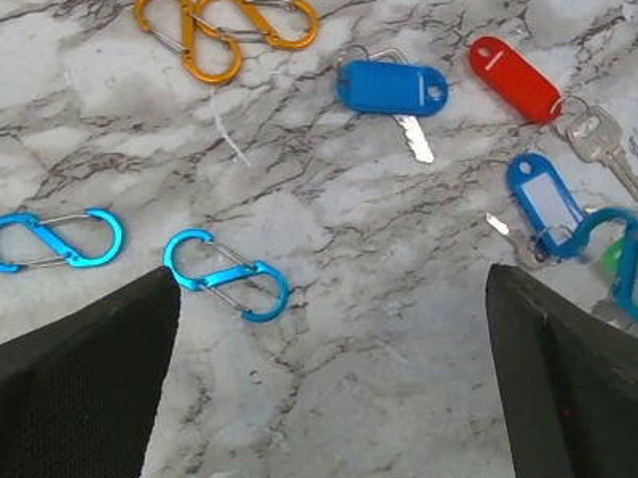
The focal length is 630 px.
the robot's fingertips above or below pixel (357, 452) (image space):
Above.
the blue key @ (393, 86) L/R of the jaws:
Right.
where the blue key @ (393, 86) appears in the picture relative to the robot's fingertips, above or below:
Above.
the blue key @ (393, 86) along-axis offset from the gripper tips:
0.125 metres.
